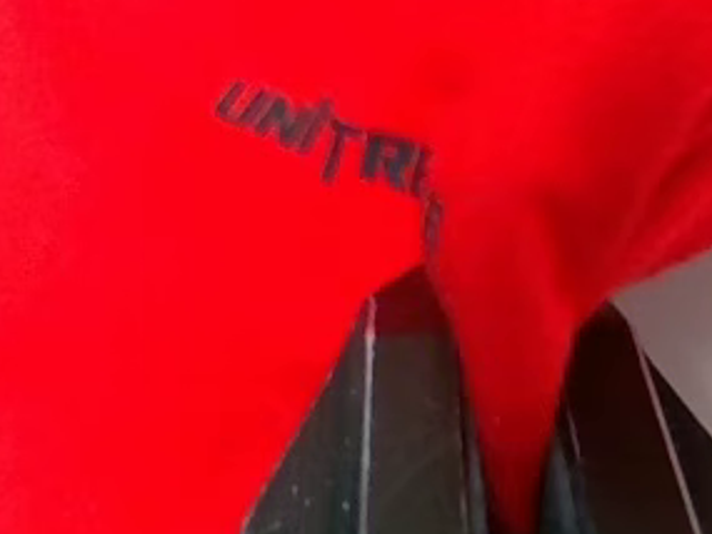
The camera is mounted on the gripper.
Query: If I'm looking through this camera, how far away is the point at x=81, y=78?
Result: Approximately 6 in.
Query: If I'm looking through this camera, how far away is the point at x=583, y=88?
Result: Approximately 3 in.
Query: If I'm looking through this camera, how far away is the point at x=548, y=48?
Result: Approximately 3 in.
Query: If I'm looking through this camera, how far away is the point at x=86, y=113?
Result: Approximately 6 in.
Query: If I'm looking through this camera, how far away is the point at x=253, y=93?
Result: Approximately 5 in.
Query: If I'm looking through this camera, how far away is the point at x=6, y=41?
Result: Approximately 6 in.
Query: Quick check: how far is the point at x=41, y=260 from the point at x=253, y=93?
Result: About 2 in apart.
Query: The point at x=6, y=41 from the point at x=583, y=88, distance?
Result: Somewhere around 5 in.
